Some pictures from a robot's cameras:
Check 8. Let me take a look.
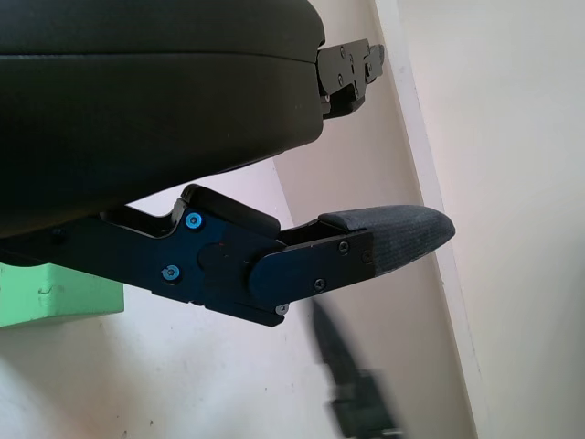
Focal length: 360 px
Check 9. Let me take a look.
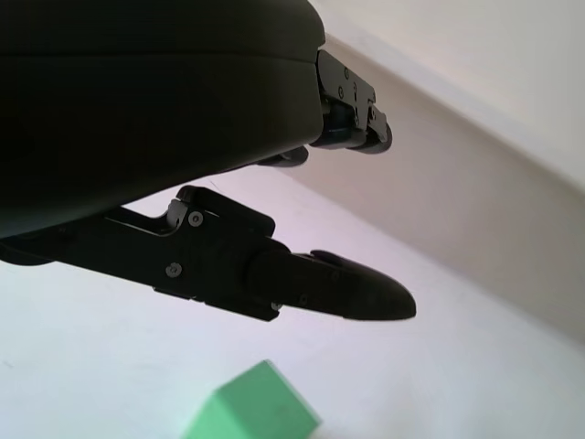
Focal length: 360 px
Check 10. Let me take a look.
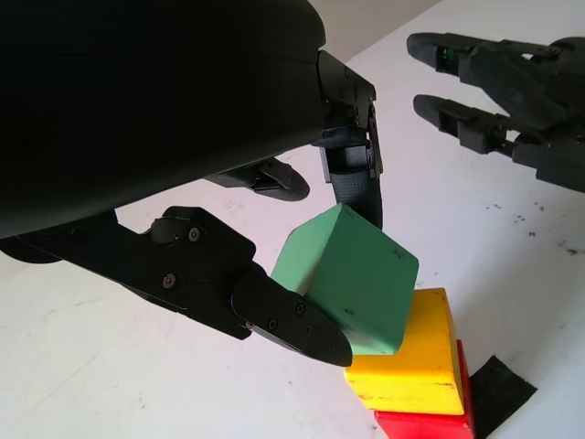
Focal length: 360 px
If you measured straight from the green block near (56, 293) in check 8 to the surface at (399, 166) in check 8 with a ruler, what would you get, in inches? around 23.3 inches
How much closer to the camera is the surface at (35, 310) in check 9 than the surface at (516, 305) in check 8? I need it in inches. 20.7 inches
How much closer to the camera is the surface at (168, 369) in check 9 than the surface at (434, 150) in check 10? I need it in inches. 6.3 inches
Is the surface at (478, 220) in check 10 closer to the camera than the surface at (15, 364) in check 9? no
